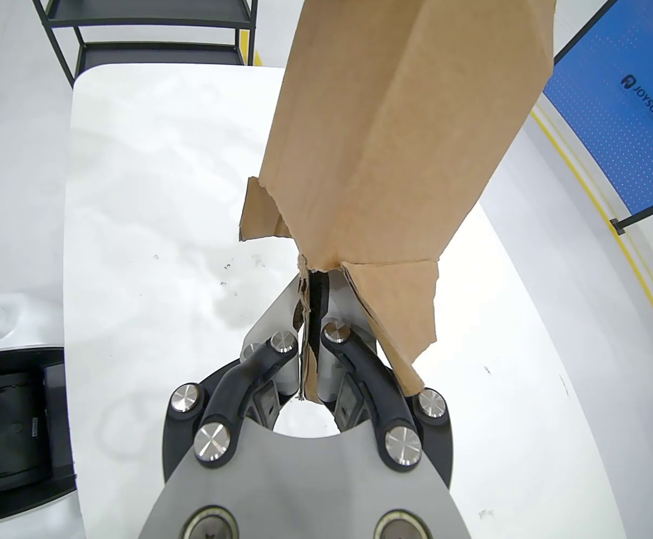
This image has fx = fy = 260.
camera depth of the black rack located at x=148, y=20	806 mm
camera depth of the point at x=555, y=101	1985 mm
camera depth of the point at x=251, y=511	49 mm
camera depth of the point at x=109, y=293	245 mm
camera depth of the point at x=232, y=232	305 mm
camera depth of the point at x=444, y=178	75 mm
